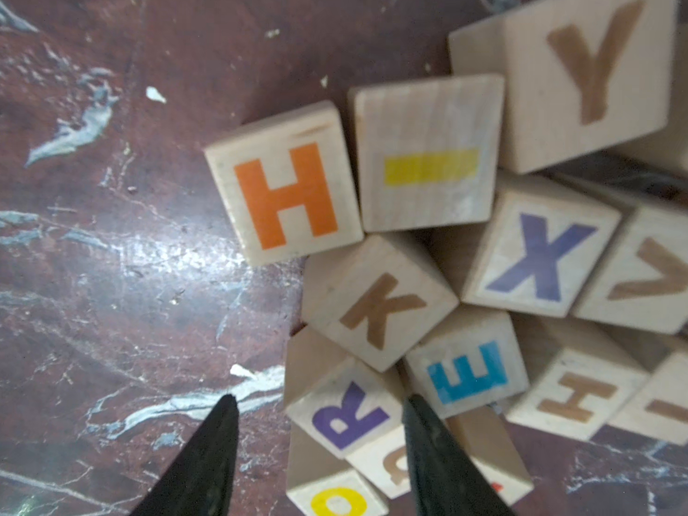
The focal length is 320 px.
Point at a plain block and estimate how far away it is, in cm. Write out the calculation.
Position in the image: (426, 125)
Opposite edges: (357, 160), (497, 146)
Size in the image = √((497 − 357)² + (160 − 146)²) = 141 px
Actual size ≈ 2.9 cm
Distance from the camera = focal length × actual size / size in the image = 320 × 2.9 / 141 = 6.6 cm
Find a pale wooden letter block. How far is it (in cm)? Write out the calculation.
Position in the image: (280, 166)
Opposite edges: (225, 206), (349, 168)
Size in the image = √((349 − 225)² + (206 − 168)²) = 130 px
Actual size ≈ 2.9 cm
Distance from the camera = focal length × actual size / size in the image = 320 × 2.9 / 130 = 7.1 cm
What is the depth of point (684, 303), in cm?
8.1
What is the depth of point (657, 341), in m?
0.09
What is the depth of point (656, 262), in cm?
7.6
